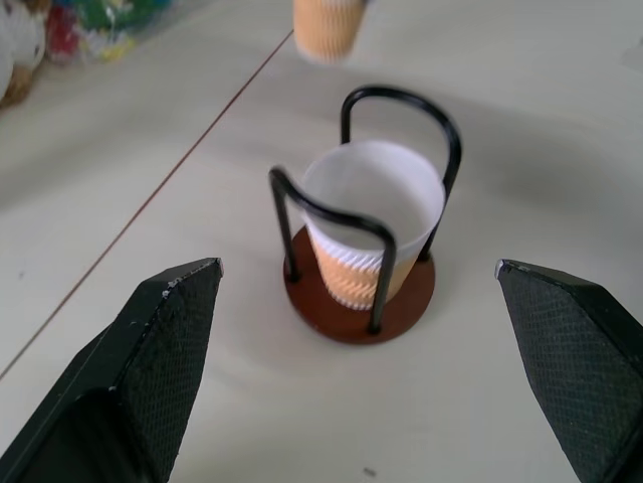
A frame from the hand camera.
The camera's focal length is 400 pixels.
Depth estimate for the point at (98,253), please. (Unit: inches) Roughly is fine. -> ~11 inches
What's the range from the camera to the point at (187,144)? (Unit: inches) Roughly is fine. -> ~13 inches
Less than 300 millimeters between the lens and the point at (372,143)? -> Yep
